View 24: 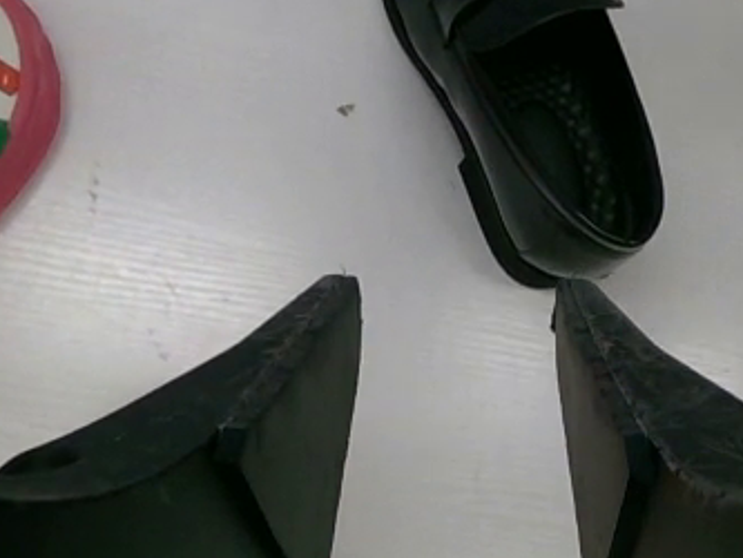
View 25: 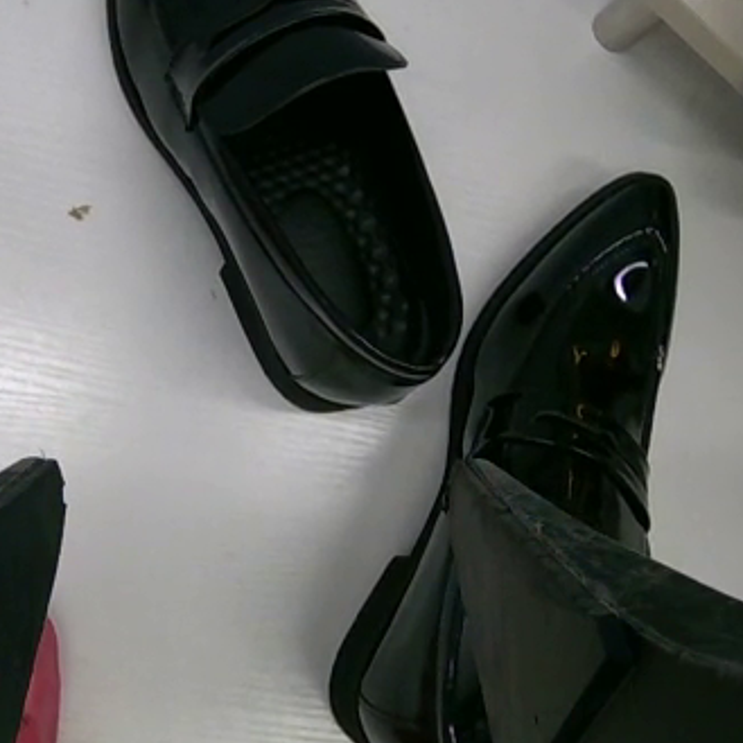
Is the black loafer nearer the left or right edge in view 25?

left

